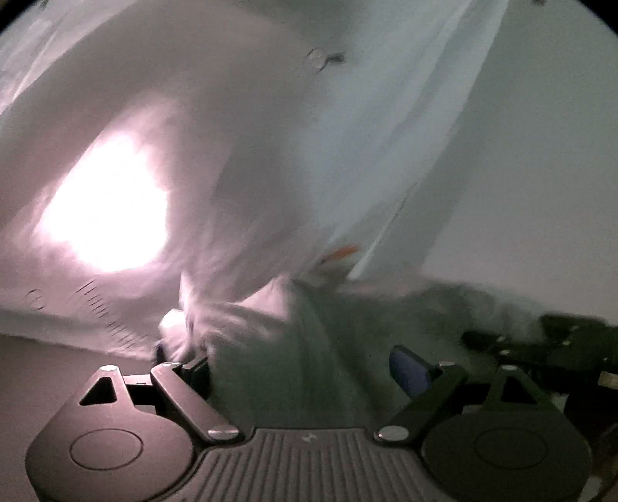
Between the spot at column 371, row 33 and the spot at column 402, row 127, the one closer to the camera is the spot at column 371, row 33.
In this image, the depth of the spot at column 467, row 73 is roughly 0.291 m.
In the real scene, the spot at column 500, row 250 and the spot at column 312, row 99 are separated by 0.295 m, point to point.
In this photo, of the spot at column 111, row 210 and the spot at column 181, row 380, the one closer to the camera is the spot at column 181, row 380.
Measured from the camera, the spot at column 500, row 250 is 0.281 m away.
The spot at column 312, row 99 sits 0.314 m from the camera.
